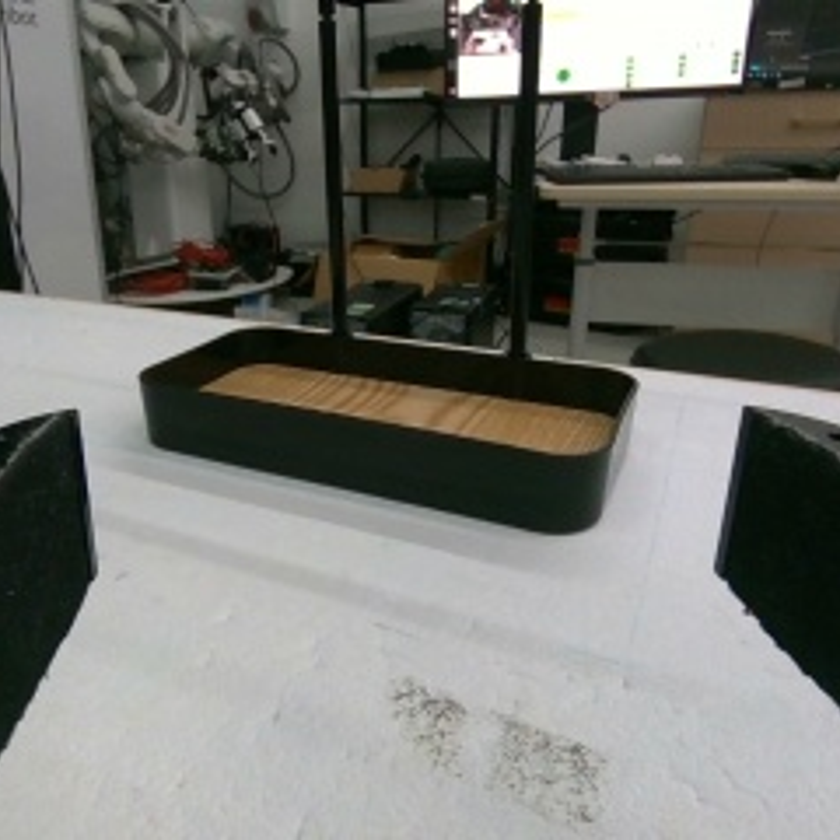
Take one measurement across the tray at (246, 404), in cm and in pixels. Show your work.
Physical span ≈ 18.8 cm
Edges: (146, 393), (621, 456)
Span in pixels = √((621 - 146)² + (456 - 393)²) = 479 px
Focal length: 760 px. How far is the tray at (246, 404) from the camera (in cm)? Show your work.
Distance = focal length · physical span / span in pixels = 760 · 18.8 / 479 = 29.8 cm
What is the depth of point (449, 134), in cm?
317.6
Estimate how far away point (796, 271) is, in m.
1.69
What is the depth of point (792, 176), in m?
1.40
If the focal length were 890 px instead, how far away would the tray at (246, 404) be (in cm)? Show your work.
Distance = focal length · physical span / span in pixels = 890 · 18.8 / 479 = 34.9 cm
